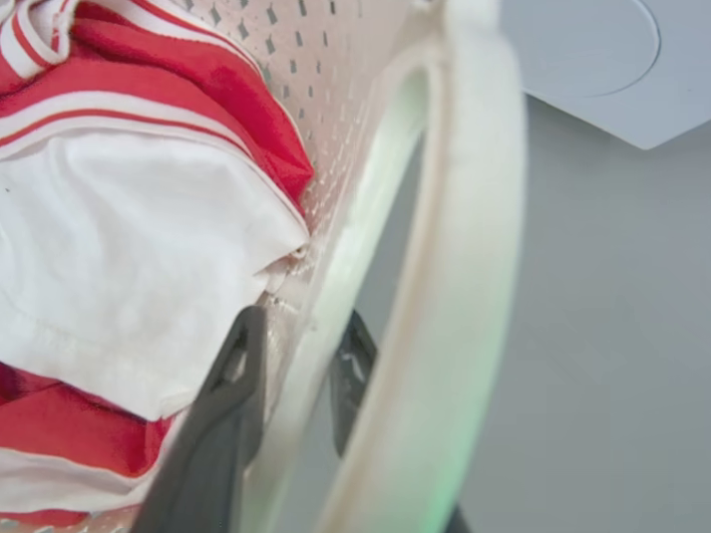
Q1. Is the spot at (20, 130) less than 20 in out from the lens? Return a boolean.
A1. true

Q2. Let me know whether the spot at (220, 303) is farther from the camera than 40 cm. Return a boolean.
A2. false

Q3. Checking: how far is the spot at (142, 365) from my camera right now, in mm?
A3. The spot at (142, 365) sits about 182 mm away.

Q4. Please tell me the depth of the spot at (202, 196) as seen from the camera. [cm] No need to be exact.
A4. I'd estimate 18 cm.

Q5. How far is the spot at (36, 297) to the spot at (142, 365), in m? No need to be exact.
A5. 0.05 m

